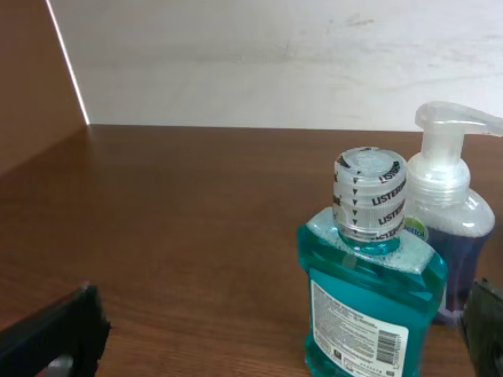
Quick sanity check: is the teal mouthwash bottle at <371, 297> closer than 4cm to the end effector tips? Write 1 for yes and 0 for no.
0
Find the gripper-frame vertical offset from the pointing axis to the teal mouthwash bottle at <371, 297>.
down: 5.6cm
